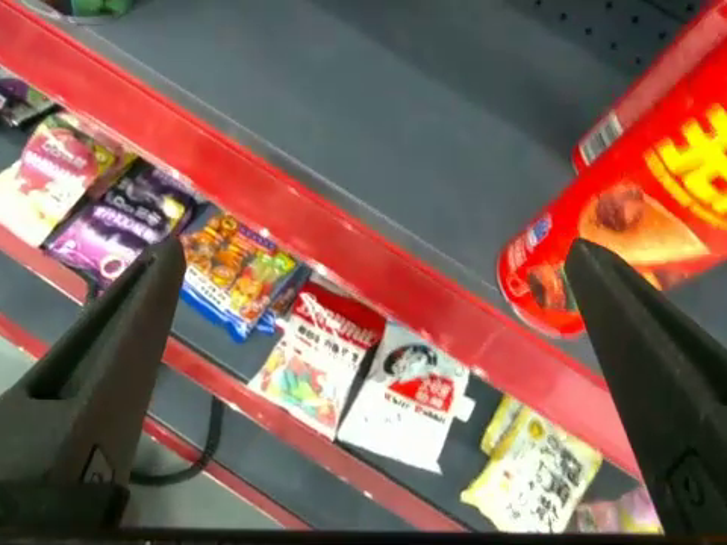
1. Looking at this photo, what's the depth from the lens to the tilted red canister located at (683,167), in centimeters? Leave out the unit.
18.6
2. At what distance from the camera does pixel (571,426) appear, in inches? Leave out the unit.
11.8
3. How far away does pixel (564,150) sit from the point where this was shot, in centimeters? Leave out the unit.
36.9
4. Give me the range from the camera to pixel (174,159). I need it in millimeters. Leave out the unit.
293
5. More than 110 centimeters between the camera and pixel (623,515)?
no
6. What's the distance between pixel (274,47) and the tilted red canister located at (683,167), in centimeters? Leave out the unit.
25.2
